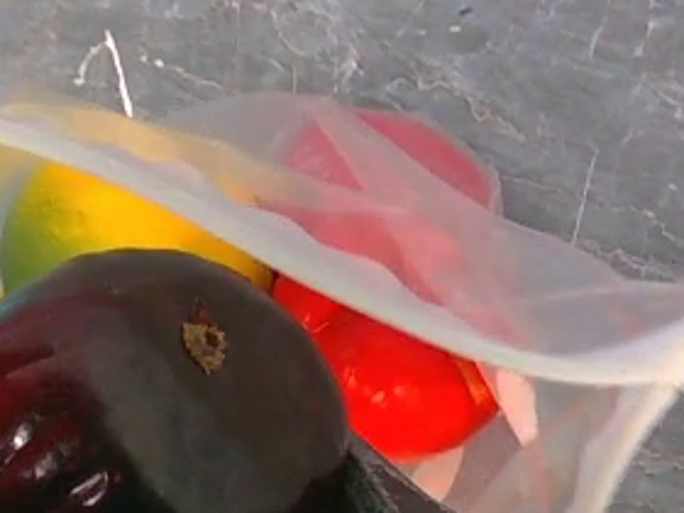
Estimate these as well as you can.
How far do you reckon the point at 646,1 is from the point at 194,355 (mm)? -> 296 mm.
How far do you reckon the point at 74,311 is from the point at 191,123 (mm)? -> 272 mm.
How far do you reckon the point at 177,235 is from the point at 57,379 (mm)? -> 131 mm.
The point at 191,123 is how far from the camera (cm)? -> 37.2 cm.
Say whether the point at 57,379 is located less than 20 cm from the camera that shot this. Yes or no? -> Yes.
